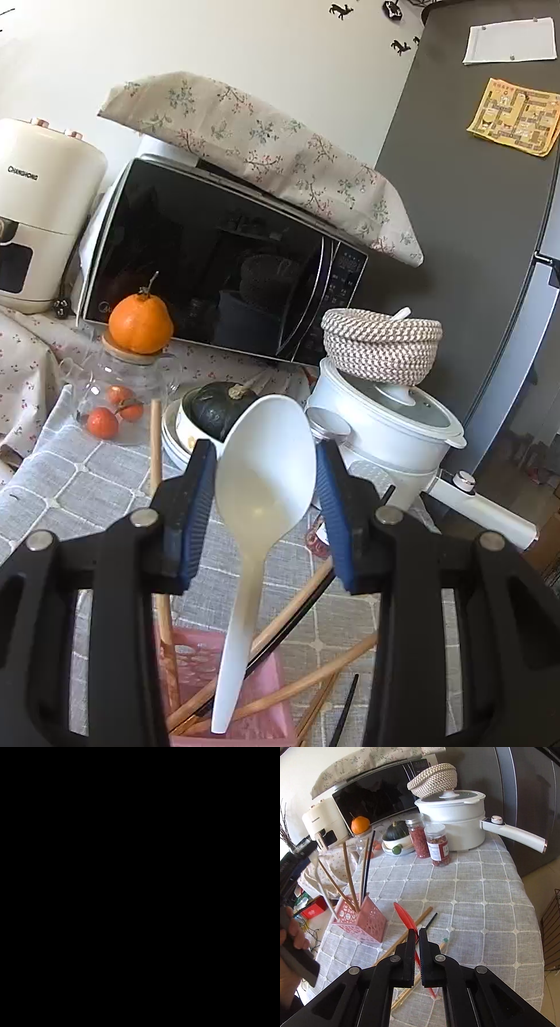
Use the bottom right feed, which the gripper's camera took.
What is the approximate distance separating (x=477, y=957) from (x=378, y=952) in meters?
0.207

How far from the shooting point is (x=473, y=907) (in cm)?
27.7

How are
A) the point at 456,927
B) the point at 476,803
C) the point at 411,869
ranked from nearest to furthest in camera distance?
the point at 456,927 < the point at 476,803 < the point at 411,869

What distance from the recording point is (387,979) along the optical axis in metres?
0.059

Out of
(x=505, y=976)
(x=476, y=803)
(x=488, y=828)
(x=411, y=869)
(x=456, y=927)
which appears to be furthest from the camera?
(x=411, y=869)

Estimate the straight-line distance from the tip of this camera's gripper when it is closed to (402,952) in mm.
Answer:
37

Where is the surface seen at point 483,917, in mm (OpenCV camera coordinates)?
(135, 62, 253)

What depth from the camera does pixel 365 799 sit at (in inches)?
17.93

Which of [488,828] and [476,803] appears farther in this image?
[488,828]

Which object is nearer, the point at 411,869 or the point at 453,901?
the point at 453,901

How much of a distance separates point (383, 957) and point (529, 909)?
344 millimetres

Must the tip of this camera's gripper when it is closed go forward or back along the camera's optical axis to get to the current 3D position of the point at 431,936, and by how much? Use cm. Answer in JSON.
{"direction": "forward", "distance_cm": 13.3}

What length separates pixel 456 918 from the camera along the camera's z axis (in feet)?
0.887

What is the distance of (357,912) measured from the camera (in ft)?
0.722

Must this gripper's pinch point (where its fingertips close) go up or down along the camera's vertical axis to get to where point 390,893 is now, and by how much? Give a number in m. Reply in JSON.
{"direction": "up", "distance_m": 0.029}

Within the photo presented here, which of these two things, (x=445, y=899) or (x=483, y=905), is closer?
(x=483, y=905)

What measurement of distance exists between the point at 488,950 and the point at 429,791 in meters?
0.435

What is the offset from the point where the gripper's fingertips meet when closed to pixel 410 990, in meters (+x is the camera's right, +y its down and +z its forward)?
(-0.016, 0.138, 0.062)

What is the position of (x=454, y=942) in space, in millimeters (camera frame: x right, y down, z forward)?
(68, 107, 235)

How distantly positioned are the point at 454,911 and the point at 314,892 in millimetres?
829

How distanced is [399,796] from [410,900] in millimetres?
479

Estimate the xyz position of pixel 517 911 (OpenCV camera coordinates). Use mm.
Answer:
(218, 49, 232)

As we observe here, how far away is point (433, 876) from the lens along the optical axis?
1.226 ft

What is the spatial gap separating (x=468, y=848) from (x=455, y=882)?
0.474ft

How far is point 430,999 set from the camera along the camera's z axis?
0.553 ft

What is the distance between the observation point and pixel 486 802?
1.478 ft

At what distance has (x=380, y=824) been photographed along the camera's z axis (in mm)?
560
